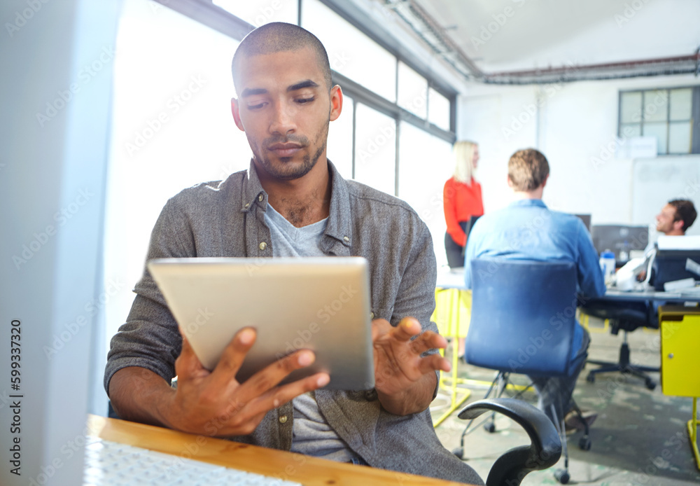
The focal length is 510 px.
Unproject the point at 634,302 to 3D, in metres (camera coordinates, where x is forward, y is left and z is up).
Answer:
(3.48, -1.95, -0.41)

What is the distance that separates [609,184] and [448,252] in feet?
14.0

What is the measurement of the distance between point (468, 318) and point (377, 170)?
106 inches

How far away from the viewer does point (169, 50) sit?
8.25ft

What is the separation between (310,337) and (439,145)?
6.92 meters

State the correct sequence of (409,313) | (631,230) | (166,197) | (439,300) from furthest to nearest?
(631,230)
(439,300)
(166,197)
(409,313)

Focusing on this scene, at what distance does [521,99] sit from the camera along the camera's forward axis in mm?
7551

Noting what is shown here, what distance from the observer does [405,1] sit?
4586 mm

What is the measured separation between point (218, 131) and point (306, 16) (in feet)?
5.06

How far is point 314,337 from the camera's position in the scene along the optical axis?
2.04 feet

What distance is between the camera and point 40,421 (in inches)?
11.4

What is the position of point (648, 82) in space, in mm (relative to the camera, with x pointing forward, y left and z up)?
(6910, -4062, 2176)

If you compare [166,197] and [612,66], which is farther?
[612,66]

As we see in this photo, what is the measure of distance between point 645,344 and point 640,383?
5.30ft

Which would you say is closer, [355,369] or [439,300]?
[355,369]

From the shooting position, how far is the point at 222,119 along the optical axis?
9.60 ft

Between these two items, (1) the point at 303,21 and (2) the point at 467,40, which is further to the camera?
(2) the point at 467,40

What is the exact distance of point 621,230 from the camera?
462 cm

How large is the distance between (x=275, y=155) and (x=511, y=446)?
214 centimetres

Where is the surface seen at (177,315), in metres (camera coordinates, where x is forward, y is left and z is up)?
(0.61, 0.21, -0.09)

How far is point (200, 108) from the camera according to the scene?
2723 millimetres

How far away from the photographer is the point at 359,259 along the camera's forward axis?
0.53 metres

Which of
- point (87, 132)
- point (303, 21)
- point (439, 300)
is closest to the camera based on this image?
point (87, 132)
